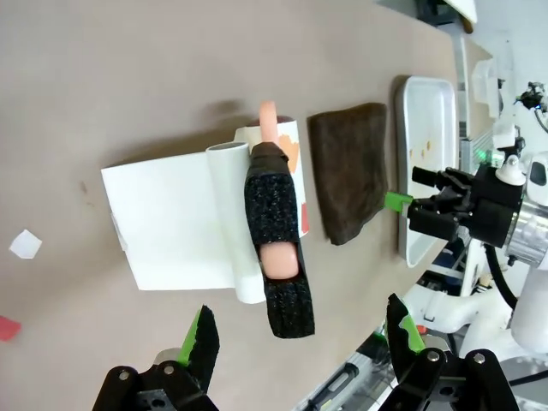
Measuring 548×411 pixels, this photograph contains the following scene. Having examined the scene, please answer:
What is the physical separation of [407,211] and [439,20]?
330.3 cm

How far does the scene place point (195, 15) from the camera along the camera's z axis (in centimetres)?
22.2

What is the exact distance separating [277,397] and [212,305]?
0.22 metres

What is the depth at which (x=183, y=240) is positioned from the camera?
0.21 meters

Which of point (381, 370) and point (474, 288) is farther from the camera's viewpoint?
point (474, 288)

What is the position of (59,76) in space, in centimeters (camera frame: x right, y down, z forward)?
(-14.8, -9.2, 16.4)

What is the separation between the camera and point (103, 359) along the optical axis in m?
0.22

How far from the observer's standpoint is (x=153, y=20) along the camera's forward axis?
0.20 metres

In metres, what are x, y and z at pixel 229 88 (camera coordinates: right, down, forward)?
(-0.039, -0.108, 0.261)

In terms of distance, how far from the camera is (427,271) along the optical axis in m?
2.03

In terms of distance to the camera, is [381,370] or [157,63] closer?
[157,63]

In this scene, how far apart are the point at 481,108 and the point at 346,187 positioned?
74.27 inches

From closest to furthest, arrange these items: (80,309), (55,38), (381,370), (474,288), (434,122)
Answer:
(55,38) < (80,309) < (434,122) < (381,370) < (474,288)

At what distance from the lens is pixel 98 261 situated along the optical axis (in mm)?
209

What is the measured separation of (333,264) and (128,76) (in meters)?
0.34

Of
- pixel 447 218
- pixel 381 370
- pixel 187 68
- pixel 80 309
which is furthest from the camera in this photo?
pixel 381 370

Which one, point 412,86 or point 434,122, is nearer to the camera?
point 412,86

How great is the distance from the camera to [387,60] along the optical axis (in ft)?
1.42

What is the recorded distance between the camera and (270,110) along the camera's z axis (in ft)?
0.71

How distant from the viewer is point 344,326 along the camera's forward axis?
18.90 inches

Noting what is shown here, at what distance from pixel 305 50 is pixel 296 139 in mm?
136

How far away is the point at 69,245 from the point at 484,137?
2.36 metres

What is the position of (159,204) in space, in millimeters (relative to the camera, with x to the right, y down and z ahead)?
(-78, -4, 203)
